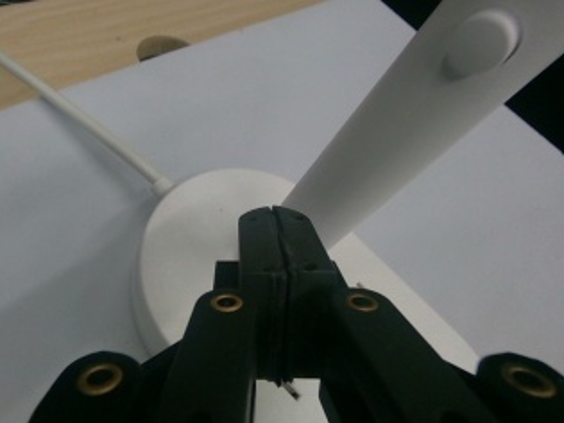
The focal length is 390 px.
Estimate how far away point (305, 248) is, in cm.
8.4
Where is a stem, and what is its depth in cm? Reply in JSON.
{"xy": [393, 115], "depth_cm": 8.0}
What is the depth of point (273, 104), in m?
0.26
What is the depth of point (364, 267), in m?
0.17
